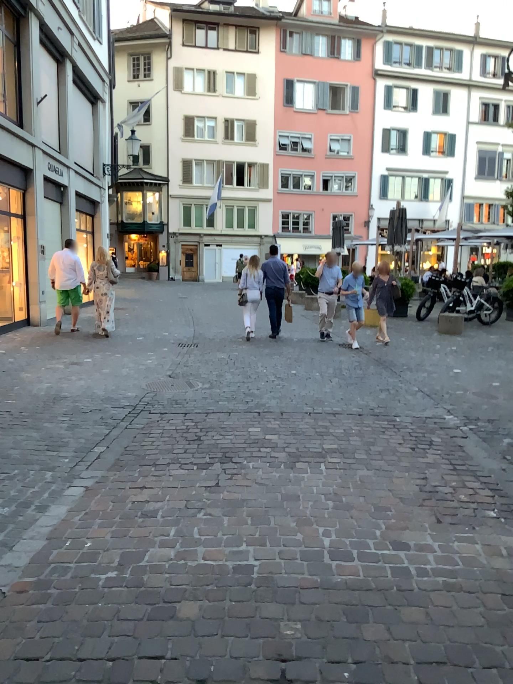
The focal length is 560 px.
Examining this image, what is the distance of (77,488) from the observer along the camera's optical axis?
3.44 meters

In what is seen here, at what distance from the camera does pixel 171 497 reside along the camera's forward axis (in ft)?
10.9

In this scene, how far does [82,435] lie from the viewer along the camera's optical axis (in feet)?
14.8

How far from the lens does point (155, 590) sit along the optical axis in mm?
2334

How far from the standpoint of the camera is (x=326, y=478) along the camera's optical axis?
3588 millimetres

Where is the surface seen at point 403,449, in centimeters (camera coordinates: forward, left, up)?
(422, -111, -86)

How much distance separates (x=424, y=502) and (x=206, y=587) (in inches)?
57.8

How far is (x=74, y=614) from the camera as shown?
2.19 m

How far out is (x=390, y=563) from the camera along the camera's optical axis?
8.31 ft

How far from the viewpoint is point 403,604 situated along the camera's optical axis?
2232mm

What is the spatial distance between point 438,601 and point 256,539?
884mm

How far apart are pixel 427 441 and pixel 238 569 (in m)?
2.41

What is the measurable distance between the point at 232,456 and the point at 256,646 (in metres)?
2.07

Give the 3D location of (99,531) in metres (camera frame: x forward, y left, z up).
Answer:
(2.88, 0.80, -1.01)

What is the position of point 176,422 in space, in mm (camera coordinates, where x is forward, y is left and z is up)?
(4910, 689, -764)

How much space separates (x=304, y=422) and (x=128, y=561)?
2.51m

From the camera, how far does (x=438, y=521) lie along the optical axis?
2.98m
